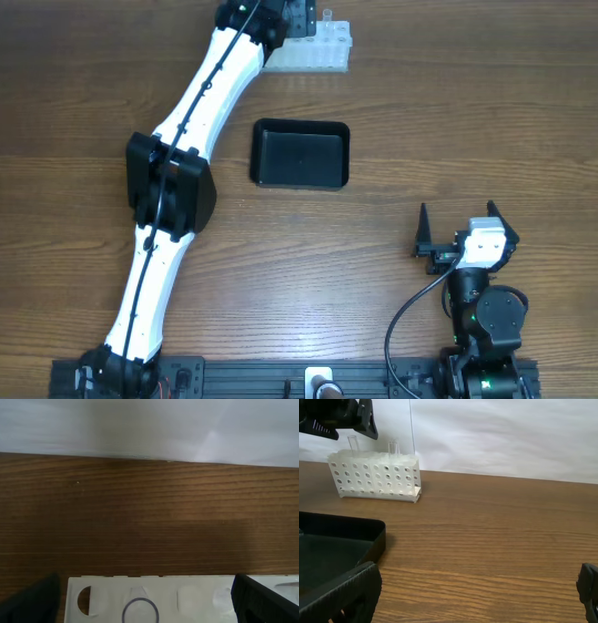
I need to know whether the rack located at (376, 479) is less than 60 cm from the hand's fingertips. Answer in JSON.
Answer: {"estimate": true}
